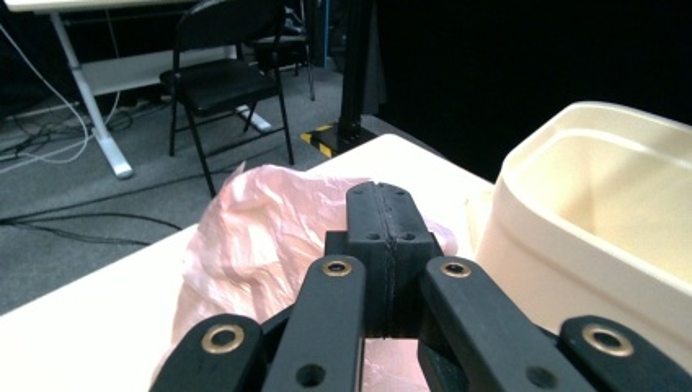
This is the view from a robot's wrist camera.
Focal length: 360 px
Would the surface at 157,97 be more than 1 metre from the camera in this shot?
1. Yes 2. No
1
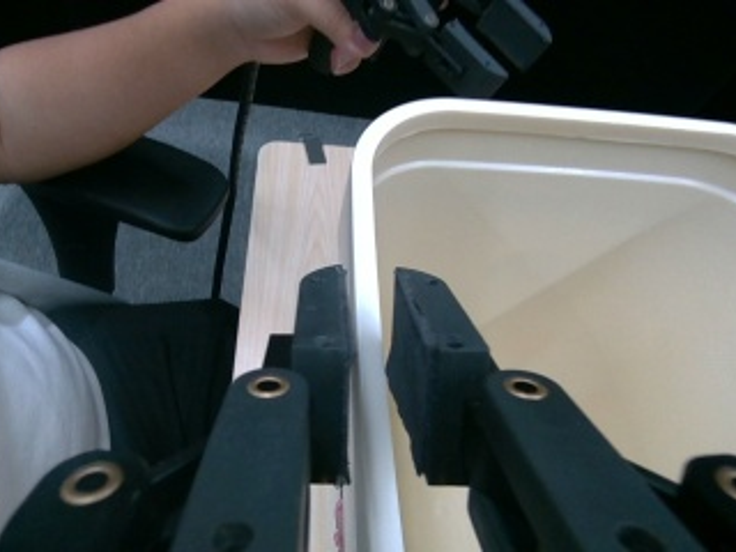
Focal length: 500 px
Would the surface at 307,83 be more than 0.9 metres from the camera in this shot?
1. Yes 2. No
1
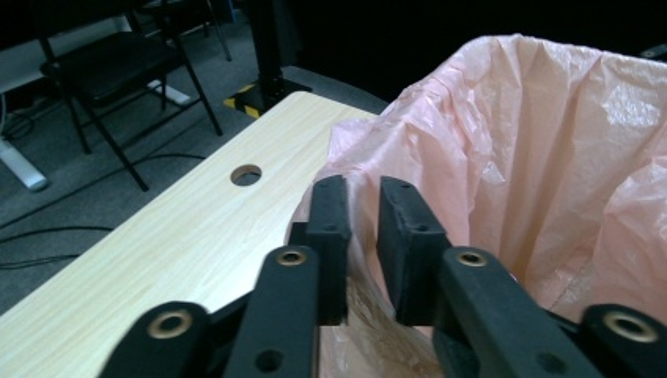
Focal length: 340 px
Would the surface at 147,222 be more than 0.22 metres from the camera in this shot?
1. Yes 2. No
1
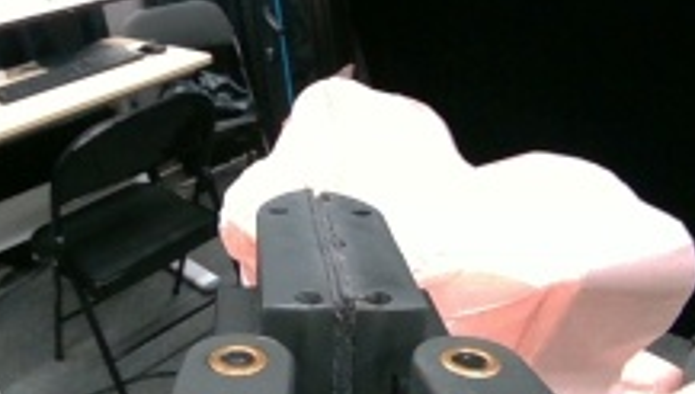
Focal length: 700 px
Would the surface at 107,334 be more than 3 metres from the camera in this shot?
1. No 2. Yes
1
